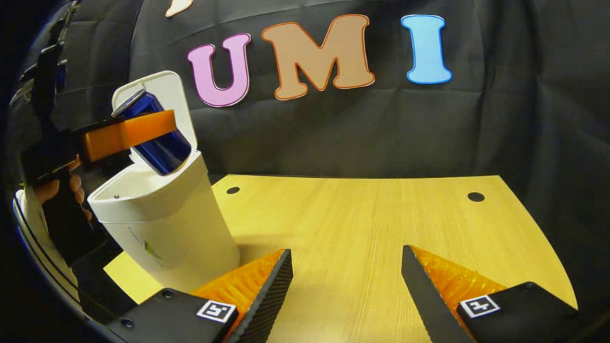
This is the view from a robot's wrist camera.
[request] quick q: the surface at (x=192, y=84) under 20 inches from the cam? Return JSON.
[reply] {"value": false}
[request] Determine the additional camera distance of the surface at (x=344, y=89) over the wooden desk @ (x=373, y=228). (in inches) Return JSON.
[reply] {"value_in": 7.6}
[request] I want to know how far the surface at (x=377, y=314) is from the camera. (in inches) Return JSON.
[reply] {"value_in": 11.7}
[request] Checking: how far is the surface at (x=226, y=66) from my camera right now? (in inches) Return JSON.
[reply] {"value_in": 30.7}
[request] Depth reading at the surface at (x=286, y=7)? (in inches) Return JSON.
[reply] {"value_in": 24.8}
